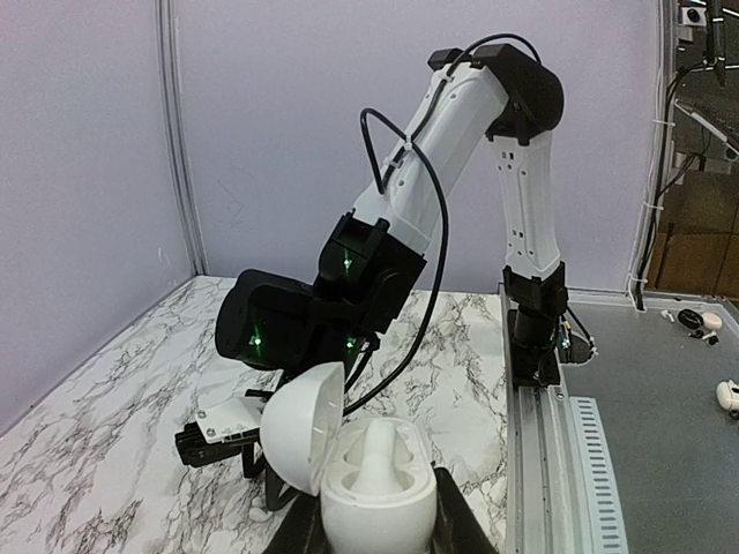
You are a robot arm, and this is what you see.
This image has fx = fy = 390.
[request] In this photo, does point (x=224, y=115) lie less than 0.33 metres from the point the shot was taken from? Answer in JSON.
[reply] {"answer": false}
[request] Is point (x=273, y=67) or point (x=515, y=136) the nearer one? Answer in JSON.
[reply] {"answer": "point (x=515, y=136)"}
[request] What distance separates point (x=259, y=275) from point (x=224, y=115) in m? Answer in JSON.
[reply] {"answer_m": 0.653}
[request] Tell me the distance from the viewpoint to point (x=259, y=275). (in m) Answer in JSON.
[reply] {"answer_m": 0.285}
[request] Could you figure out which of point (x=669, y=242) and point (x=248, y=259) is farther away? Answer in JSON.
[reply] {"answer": "point (x=669, y=242)"}
